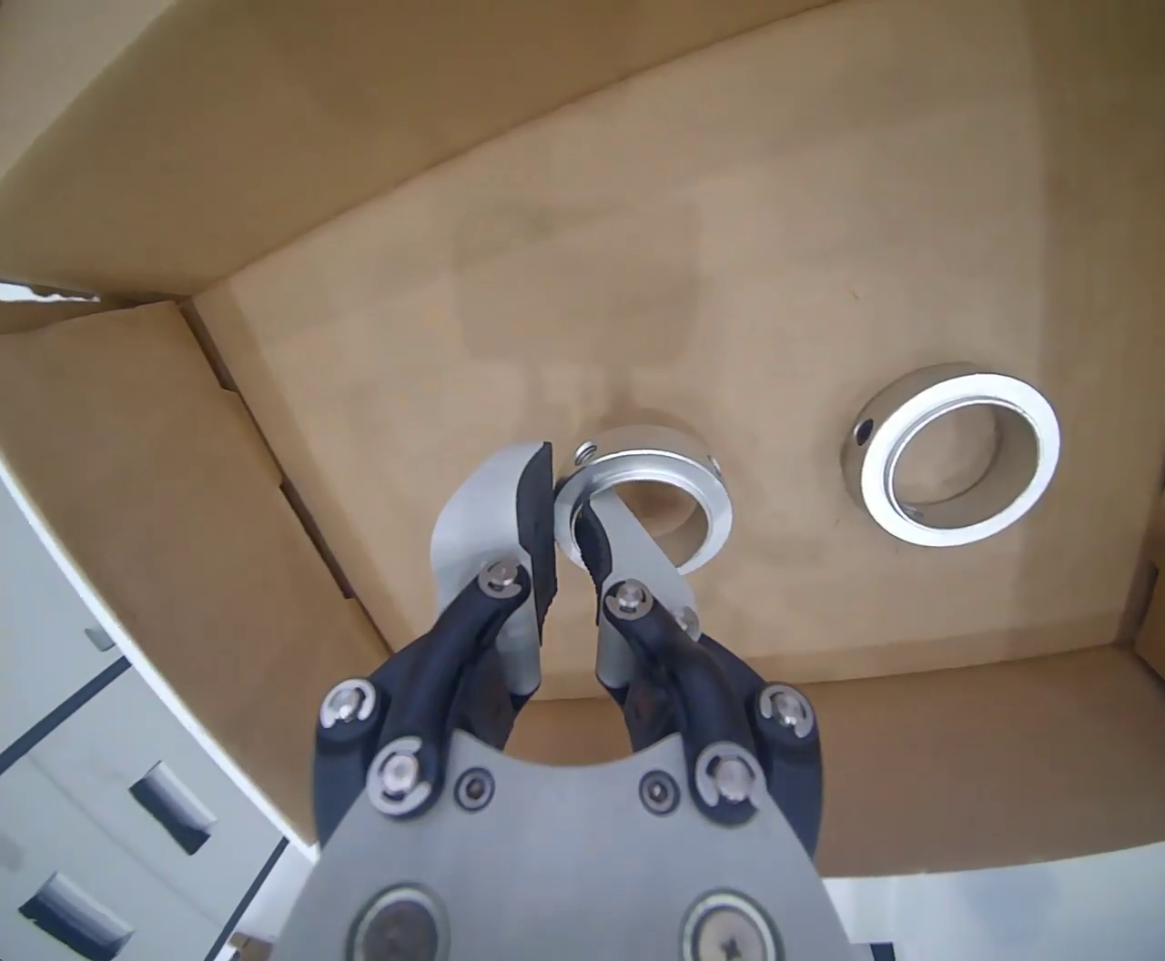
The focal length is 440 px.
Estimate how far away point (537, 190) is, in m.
0.12
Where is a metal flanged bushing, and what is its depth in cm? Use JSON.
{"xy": [1017, 479], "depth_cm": 11.0}
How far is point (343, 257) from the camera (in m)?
0.14
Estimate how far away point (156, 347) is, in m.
0.14
